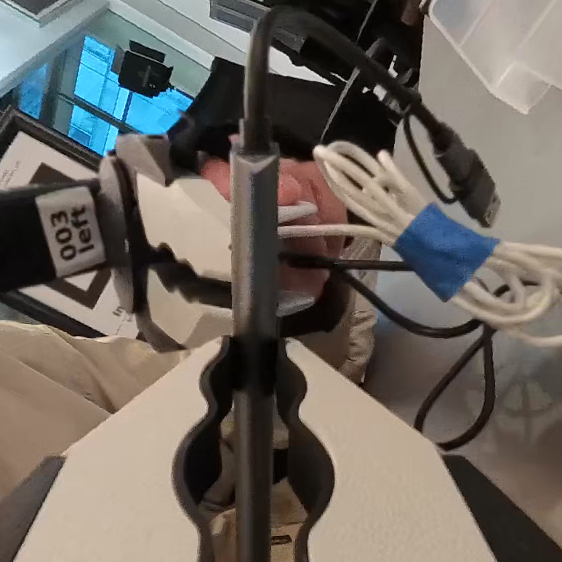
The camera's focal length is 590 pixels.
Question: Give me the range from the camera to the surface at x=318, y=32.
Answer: 7.1 inches

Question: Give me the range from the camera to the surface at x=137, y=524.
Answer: 3.0 inches

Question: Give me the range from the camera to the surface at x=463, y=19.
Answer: 12.6 inches

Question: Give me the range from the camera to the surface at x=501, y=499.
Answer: 3.3 inches

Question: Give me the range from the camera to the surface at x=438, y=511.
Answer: 3.1 inches

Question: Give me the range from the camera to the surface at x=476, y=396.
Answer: 11.2 inches

